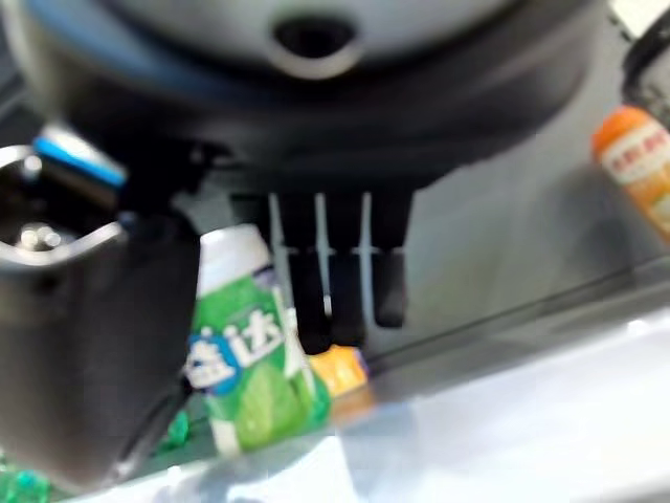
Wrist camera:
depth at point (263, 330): 3.6 inches.
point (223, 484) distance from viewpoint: 3.3 inches.
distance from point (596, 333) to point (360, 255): 2.9 inches.
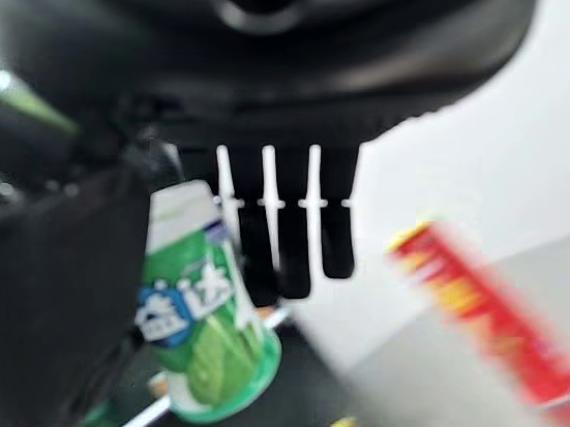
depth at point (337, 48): 2.1 inches.
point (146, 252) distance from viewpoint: 2.8 inches.
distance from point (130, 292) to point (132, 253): 0.4 inches.
